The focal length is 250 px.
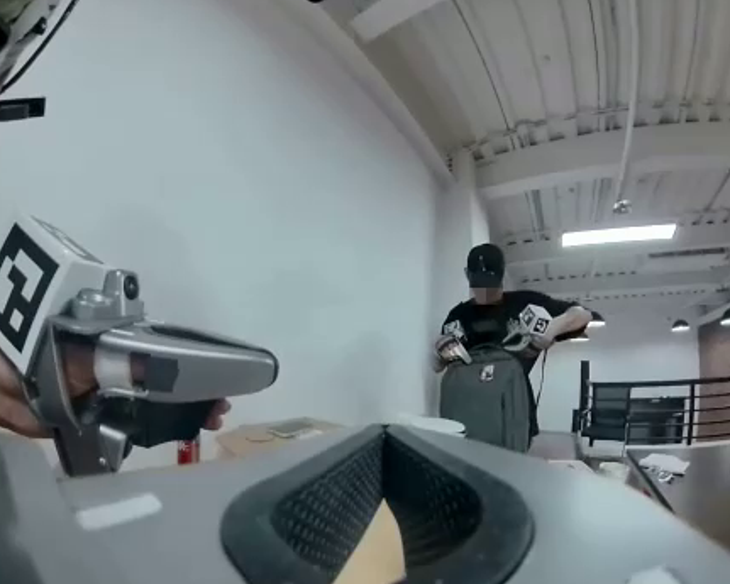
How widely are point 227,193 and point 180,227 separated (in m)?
0.183

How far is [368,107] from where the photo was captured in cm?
132.5

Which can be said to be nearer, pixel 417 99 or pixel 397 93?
pixel 397 93

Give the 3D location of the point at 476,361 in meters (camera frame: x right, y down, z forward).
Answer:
(0.388, 0.242, 0.818)

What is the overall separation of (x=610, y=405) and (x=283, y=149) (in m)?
4.114

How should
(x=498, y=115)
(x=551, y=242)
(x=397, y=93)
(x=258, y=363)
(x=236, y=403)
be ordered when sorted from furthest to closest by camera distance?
(x=551, y=242) → (x=498, y=115) → (x=397, y=93) → (x=236, y=403) → (x=258, y=363)

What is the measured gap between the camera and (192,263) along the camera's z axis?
0.627 metres

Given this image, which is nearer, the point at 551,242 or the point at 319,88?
the point at 319,88

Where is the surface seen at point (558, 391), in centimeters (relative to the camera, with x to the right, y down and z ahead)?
(413.8, 214.9, 439.5)

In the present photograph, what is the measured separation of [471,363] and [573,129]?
2239 millimetres

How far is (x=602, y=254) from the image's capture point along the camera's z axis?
3.019 m

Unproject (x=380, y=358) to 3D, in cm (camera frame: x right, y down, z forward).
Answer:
(7.3, 32.3, 121.7)

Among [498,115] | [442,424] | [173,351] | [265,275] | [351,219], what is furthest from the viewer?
[498,115]

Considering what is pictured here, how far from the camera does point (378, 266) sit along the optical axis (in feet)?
4.167

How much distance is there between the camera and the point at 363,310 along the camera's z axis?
1152mm

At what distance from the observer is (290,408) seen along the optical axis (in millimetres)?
809

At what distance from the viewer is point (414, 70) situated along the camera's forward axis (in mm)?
1468

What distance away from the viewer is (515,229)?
3.232 metres

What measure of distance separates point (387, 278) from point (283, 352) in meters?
0.686

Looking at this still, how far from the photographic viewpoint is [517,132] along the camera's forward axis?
1.745 meters

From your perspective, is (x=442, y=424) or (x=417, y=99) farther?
(x=417, y=99)

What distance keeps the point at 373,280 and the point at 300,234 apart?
0.441 meters

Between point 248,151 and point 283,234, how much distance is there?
1.011ft
